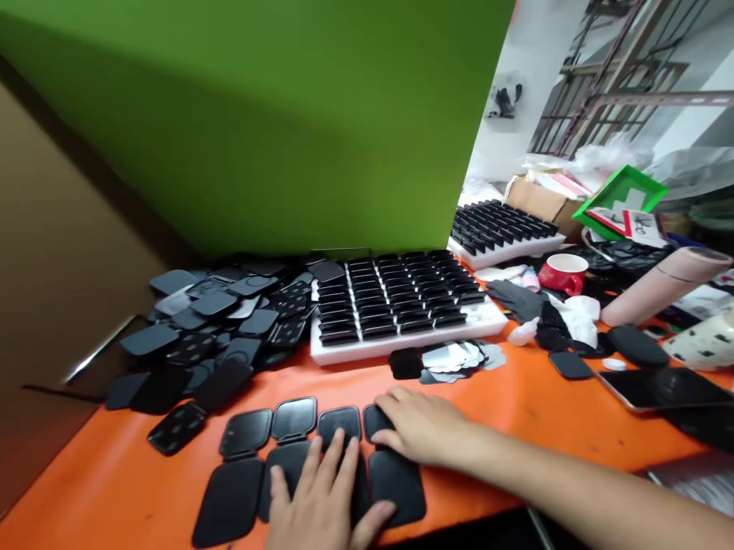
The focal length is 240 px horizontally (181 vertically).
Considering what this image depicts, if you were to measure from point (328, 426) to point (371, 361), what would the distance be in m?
0.12

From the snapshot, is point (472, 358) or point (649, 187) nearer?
point (472, 358)

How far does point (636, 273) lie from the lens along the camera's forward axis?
0.50 m

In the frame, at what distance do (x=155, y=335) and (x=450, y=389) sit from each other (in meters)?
0.49

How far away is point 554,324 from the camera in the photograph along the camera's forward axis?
1.469 feet

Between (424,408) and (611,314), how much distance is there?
1.519ft

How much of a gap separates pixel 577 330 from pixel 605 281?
24.6 cm

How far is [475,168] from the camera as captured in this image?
90.5cm

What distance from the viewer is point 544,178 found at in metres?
0.66

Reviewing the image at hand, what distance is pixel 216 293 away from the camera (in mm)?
496

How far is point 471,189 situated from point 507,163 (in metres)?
0.32

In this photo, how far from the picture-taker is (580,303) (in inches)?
17.64

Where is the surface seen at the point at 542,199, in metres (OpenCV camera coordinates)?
(0.535, -0.307, 0.652)

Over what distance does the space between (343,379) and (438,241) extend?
1.444ft

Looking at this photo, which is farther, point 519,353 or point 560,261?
point 560,261

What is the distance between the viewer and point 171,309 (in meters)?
0.49

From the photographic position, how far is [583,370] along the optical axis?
365 millimetres

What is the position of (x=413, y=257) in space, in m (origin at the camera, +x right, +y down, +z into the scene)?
(0.116, -0.055, 0.565)

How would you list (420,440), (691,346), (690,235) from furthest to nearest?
(690,235) > (691,346) > (420,440)

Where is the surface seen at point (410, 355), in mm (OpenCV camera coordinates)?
(80, 189, 419)

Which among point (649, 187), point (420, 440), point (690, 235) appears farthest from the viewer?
point (690, 235)

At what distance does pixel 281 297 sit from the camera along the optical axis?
0.51 metres

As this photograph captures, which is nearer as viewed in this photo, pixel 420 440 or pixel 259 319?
pixel 420 440
